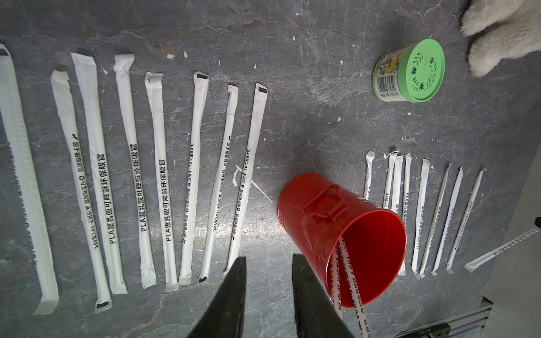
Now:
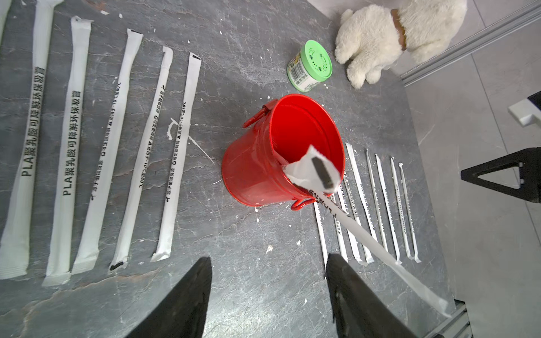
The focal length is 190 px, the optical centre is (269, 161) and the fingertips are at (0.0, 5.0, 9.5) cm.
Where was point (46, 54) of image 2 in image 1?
[134, 126]
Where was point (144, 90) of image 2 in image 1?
[212, 141]
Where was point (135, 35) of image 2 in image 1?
[202, 82]
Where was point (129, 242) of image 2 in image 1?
[209, 264]
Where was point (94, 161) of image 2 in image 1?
[182, 212]
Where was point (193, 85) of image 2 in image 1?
[257, 128]
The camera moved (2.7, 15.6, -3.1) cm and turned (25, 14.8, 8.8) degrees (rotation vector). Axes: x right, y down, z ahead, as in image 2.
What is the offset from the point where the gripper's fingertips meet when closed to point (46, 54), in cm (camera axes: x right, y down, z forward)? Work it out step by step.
Match in image 1: (134, 126)
Lens distortion: small
Without the rotation = (134, 126) rotated by (-25, -14.8, -8.8) degrees = (33, 246)
Shift in y = 246 - 54 = 192 px
Pixels from centre = 246 - 161 = 85 px
Depth = (focal length * move down - pixels from centre * move ahead) / shift = (190 * 15.6 - 85 * (-3.1)) / 192 = (2964 - (-263.5)) / 192 = 3227.5 / 192 = 16.8 cm
Right of the camera ≈ -19.9 cm
Down from the camera ≈ -8.9 cm
Offset = (right, down, depth) - fingertips = (-19.9, -8.9, 16.8) - (0.0, 5.0, 9.5) = (-19.9, -13.9, 7.3) cm
Would closing now pinch that exact spot? no
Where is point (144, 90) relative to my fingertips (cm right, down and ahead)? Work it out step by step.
Match in image 1: (212, 141)
Lens distortion: small
Without the rotation = (212, 141) rotated by (-25, -14.8, -8.8) degrees = (150, 245)
Shift in y = 245 - 90 = 155 px
Pixels from centre = 245 - 161 = 84 px
Depth = (focal length * move down - pixels from centre * move ahead) / shift = (190 * 15.6 - 84 * (-3.1)) / 155 = (2964 - (-260.4)) / 155 = 3224.4 / 155 = 20.8 cm
Right of the camera ≈ -13.8 cm
Down from the camera ≈ -7.3 cm
Offset = (right, down, depth) - fingertips = (-13.8, -7.3, 20.8) - (0.0, 5.0, 9.5) = (-13.8, -12.3, 11.3) cm
Would closing now pinch that exact spot? no
